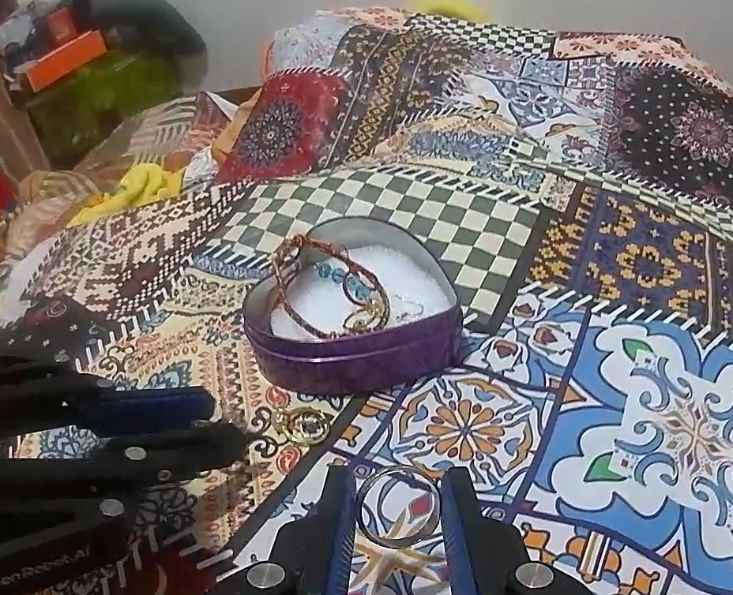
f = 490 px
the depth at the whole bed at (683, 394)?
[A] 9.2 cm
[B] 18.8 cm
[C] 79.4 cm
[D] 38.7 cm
[B] 18.8 cm
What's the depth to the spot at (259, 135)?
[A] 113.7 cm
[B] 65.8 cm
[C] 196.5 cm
[B] 65.8 cm
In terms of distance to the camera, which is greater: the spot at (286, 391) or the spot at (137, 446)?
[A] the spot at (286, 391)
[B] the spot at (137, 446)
[A] the spot at (286, 391)
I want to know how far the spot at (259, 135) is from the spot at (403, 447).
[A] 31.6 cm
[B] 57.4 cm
[B] 57.4 cm
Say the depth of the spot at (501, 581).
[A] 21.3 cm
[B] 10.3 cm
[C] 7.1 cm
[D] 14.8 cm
[C] 7.1 cm
